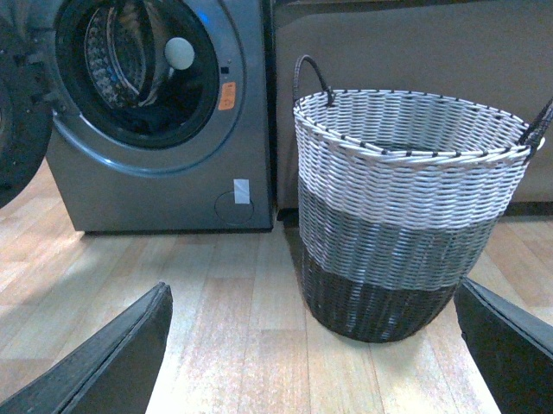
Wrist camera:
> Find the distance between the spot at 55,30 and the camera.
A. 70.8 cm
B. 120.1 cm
A
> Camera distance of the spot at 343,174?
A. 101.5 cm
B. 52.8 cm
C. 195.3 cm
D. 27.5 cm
B
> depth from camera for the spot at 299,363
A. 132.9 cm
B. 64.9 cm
B
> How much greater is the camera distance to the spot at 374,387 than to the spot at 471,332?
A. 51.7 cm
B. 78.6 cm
A
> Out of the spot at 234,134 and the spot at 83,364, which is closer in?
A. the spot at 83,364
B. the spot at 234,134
A
